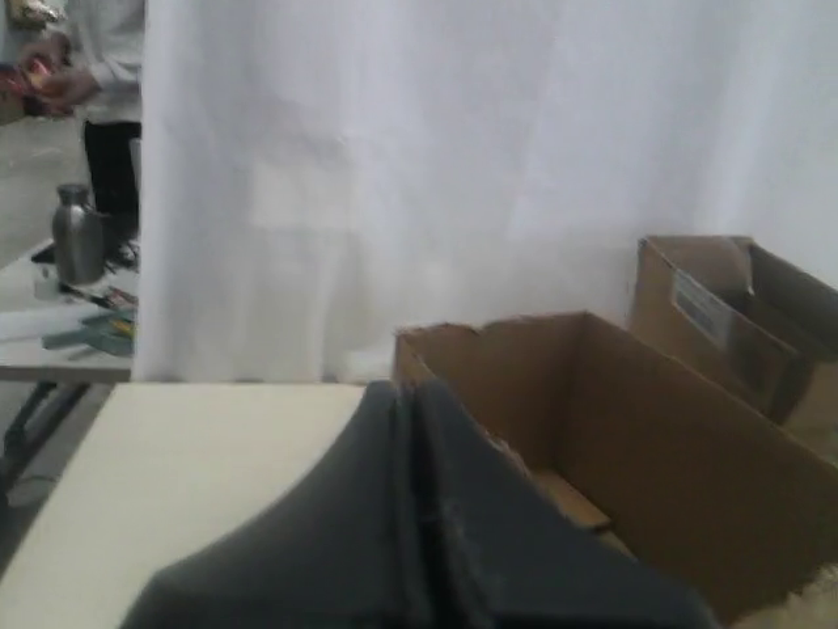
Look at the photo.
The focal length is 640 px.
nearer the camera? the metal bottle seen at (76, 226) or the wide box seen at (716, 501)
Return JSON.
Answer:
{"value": "wide box"}
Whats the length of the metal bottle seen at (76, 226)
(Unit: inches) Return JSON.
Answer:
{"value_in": 6.5}
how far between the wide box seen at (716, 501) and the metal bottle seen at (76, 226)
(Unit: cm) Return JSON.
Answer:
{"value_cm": 99.3}
